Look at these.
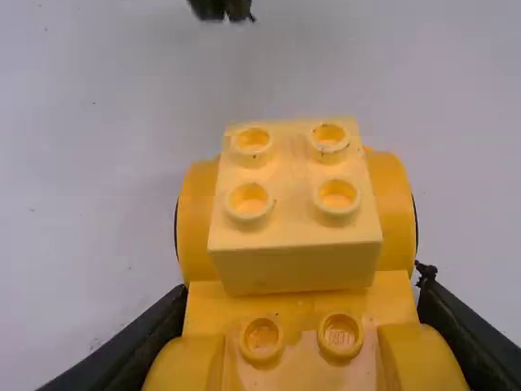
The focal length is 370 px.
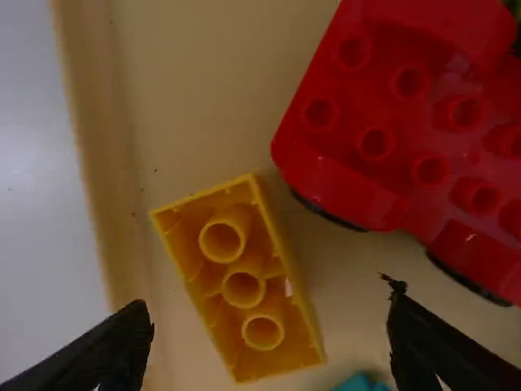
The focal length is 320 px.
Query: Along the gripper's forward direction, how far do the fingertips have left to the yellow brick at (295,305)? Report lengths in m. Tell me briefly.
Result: 0.006 m.
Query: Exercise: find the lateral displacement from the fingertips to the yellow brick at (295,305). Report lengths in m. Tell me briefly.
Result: Should be 0.008 m right.
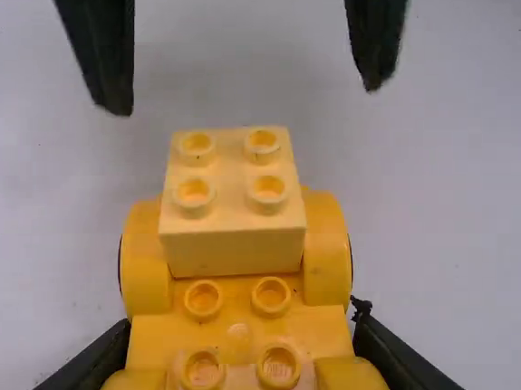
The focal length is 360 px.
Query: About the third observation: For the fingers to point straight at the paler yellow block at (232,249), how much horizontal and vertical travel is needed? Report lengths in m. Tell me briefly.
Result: Slide 0.003 m left and 0.030 m up.
